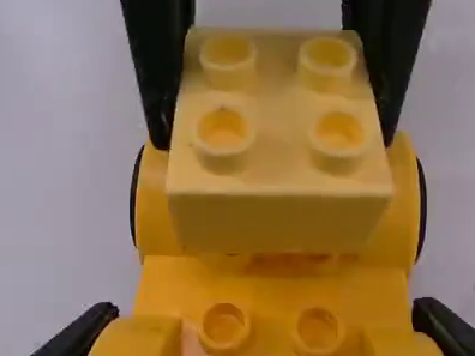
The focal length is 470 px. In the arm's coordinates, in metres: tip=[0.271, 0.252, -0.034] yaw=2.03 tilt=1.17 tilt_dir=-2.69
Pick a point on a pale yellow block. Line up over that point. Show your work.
Pale yellow block: at (281, 217)
Spot straight below the gripper: (268, 327)
Error right in the image ≈ 0.002 m
Error up in the image ≈ 0.004 m
Image right, in the arm's axes = (cos(yaw), sin(yaw)) = (cos(2.03), sin(2.03)) = (-0.443, 0.896)
Image up, in the arm's axes = (-sin(yaw), cos(yaw)) = (-0.896, -0.443)
Move = error right × image right + error up × image up = 0.002 × (-0.443, 0.896) + 0.004 × (-0.896, -0.443) = (-0.004, 0.000) m
Target = tip + move = (0.271, 0.252) + (-0.004, 0.000) = (0.267, 0.252) m
Distance to move = √((-0.004)² + 0.000²) = 0.004 m
Lined up before the move (within 0.02 m)? 0.004 < 0.02, so yes
